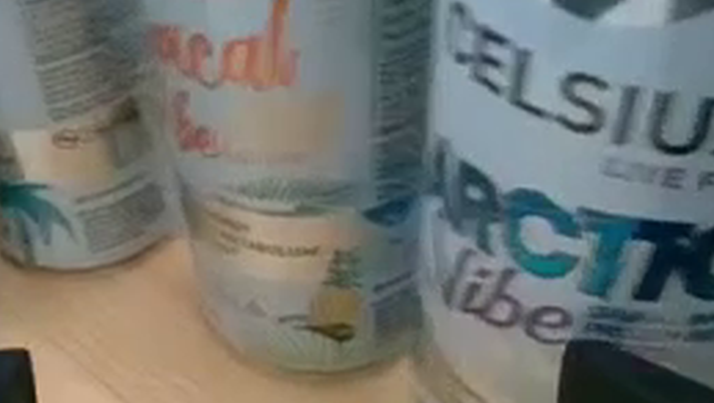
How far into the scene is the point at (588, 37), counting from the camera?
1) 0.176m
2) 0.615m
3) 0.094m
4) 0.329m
3
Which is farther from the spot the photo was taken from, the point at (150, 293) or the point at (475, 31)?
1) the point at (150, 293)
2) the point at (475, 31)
1
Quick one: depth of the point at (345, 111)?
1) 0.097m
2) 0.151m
2
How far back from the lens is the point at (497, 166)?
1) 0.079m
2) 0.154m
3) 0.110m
3
